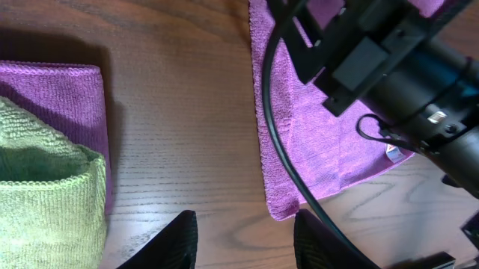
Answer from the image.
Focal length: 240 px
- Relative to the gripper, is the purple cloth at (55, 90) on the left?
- Yep.
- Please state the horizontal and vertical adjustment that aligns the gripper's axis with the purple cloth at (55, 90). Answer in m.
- Left by 0.114 meters, up by 0.032 meters.
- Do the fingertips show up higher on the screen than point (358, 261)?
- Yep.
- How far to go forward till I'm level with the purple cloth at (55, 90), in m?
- 0.075 meters.
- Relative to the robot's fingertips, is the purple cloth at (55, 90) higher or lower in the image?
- Higher.
